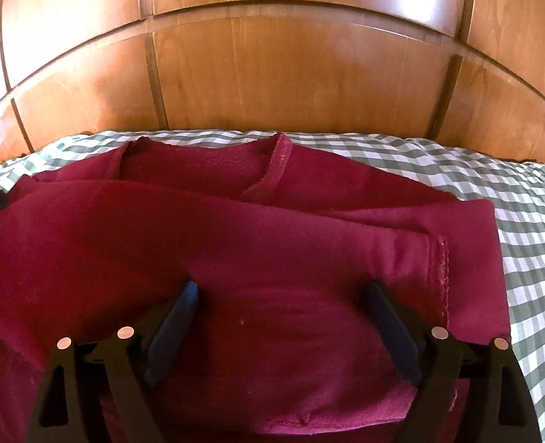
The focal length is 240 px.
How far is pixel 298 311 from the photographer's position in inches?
4.04

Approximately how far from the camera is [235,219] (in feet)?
0.391

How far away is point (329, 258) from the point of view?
0.375 ft

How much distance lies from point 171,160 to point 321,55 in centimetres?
21.3

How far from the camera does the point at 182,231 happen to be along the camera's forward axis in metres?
0.116

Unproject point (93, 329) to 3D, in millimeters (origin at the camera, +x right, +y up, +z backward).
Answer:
(-86, -51, -85)

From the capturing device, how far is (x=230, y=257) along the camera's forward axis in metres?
0.114

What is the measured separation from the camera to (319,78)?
26.3 centimetres

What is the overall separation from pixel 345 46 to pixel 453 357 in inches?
12.17

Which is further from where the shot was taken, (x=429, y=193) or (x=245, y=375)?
(x=429, y=193)

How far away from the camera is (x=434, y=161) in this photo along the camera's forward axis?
22.0 cm

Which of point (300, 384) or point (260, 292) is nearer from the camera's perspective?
point (300, 384)

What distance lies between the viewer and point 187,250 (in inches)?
4.49

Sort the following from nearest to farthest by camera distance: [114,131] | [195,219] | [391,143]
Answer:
[195,219] < [391,143] < [114,131]

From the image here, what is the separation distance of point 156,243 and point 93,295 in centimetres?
4.5

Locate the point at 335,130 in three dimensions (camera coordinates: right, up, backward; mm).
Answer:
(86, 126, -314)

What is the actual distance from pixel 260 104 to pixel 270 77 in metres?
0.040

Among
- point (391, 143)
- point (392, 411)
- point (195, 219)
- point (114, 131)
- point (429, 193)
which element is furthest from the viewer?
point (114, 131)

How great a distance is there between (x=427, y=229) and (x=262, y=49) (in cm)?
26.3

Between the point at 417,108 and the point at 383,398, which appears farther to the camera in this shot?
the point at 417,108

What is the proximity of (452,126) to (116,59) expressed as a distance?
50.8cm

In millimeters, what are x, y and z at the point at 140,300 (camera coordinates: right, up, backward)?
(-62, -37, -98)

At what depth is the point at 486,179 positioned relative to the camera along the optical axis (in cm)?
20.6
